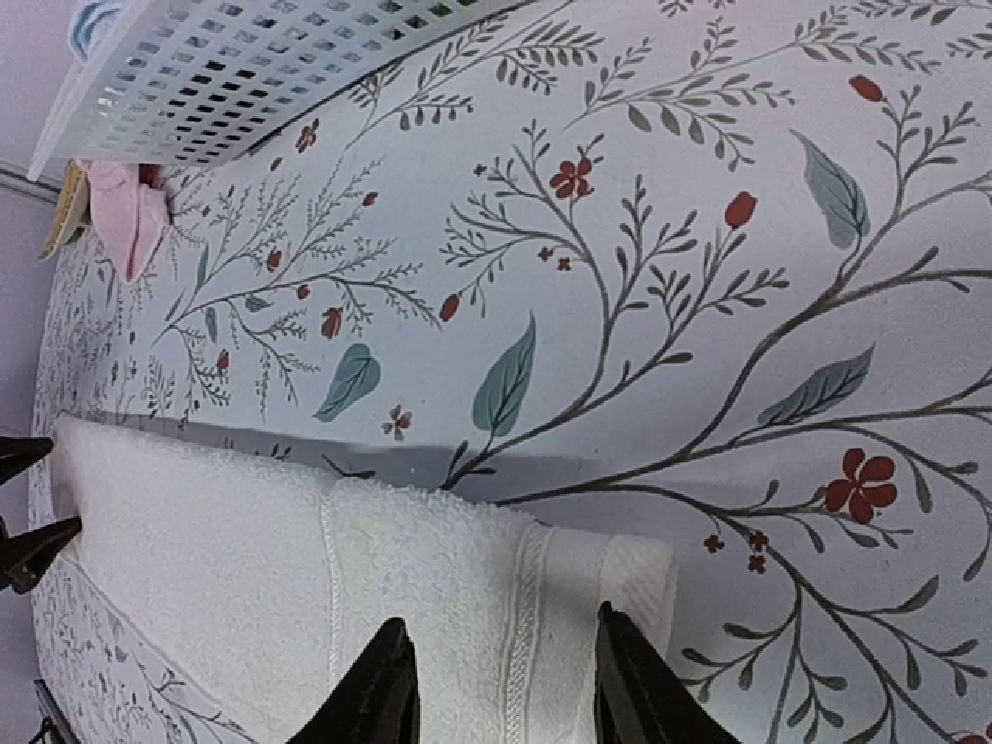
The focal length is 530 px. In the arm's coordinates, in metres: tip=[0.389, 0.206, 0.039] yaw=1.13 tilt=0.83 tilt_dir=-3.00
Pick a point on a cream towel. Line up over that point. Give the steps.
Cream towel: pixel (450, 589)
Spot straight below the gripper: (545, 620)
Gap right in the image ≈ -0.024 m
Gap up in the image ≈ 0.005 m
Image right, in the arm's axes = (cos(yaw), sin(yaw)) = (cos(1.13), sin(1.13)) = (0.427, 0.904)
Image up, in the arm's axes = (-sin(yaw), cos(yaw)) = (-0.904, 0.427)
Move = gap right × image right + gap up × image up = -0.024 × (0.427, 0.904) + 0.005 × (-0.904, 0.427) = (-0.015, -0.020) m
Goal = tip + move = (0.389, 0.206) + (-0.015, -0.020) = (0.374, 0.186) m
Length of the move = √((-0.015)² + (-0.020)²) = 0.025 m
Lined up to begin with (within 0.02 m)? 0.025 ≥ 0.02, so no
